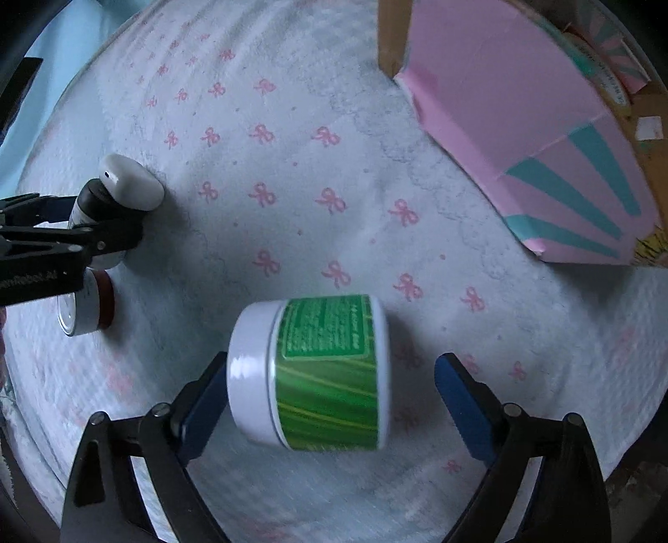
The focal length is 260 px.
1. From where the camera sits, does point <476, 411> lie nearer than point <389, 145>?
Yes
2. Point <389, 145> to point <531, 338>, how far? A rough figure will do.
13 cm
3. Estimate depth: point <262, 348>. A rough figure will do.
8 cm
